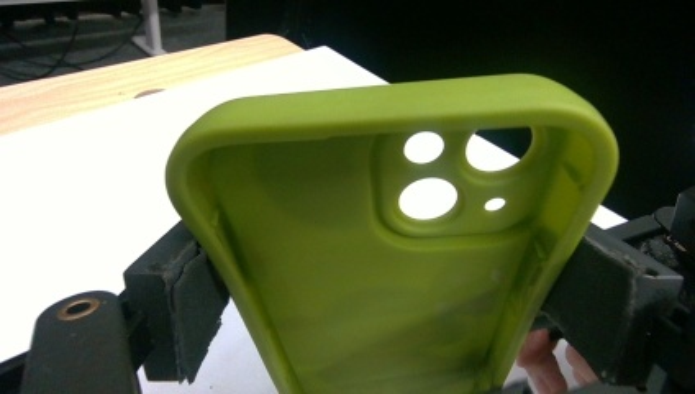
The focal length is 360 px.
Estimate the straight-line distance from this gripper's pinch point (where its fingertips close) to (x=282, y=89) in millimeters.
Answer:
317

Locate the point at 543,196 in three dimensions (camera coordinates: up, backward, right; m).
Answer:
(0.000, -0.073, 0.040)

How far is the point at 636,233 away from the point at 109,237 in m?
0.276

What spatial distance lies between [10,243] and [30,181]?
0.051 metres

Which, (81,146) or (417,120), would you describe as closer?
(417,120)

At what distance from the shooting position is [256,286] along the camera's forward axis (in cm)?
8.6

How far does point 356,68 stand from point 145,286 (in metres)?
0.456

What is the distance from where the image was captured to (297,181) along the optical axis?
7.0 centimetres

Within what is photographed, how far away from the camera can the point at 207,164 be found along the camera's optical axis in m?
0.066

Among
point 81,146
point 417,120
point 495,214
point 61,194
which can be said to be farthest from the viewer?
point 81,146

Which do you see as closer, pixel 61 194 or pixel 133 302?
pixel 133 302

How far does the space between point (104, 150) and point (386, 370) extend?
26.9 cm

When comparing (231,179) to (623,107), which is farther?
(623,107)

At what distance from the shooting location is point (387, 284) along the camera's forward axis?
3.42 inches

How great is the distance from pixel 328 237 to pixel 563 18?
2.414 ft

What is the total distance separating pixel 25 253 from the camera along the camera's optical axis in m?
0.204

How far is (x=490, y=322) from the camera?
0.315ft

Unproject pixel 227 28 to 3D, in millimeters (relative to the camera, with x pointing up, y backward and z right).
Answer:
(659, -1386, -472)

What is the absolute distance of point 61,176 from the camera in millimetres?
245

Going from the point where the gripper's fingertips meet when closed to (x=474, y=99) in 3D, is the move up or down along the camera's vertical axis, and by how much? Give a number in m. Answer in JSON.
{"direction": "up", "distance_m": 0.023}

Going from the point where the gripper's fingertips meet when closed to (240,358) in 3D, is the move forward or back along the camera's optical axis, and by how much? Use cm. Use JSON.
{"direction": "forward", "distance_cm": 8.1}

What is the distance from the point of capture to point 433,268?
8.4 cm

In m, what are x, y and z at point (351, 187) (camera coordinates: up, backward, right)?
(0.002, -0.071, 0.001)

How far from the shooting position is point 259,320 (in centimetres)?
8.5

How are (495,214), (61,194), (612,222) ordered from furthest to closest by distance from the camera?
1. (612,222)
2. (61,194)
3. (495,214)

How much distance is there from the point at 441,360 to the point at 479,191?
63mm

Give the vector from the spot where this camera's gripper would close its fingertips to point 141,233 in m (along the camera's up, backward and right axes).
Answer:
(-0.017, -0.117, -0.144)
